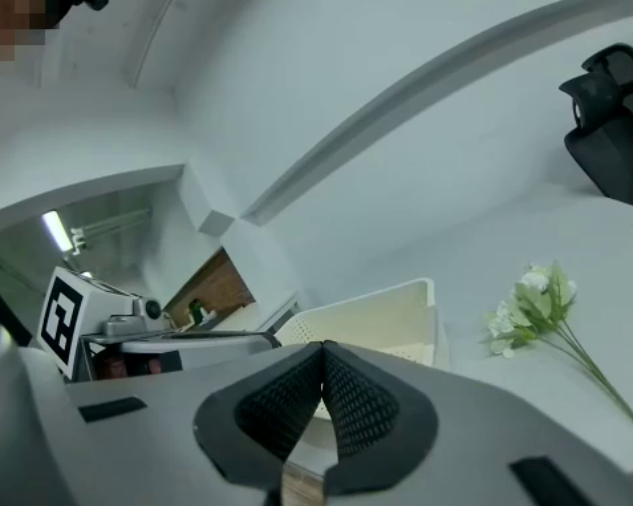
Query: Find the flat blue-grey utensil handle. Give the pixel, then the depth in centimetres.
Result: I can't see the flat blue-grey utensil handle here.
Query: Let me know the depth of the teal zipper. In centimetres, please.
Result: I don't see any teal zipper in this image.
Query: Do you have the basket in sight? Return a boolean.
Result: true
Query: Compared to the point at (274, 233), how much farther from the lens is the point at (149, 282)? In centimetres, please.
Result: The point at (149, 282) sits 226 cm further back.
